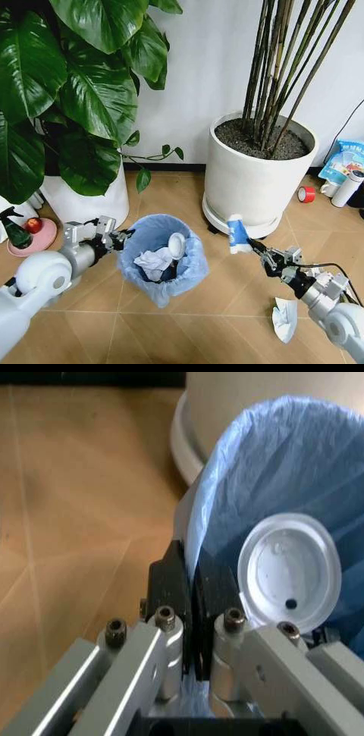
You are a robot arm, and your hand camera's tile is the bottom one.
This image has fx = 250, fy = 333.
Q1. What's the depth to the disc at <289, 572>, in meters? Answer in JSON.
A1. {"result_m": 0.236}

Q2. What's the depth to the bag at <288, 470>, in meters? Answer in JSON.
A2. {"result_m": 0.200}

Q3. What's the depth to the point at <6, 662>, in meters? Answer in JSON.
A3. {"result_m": 0.364}

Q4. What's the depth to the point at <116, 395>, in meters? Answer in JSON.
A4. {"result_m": 0.755}

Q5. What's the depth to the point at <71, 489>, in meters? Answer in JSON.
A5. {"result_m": 0.546}

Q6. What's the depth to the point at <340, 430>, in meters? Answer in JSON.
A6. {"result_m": 0.181}

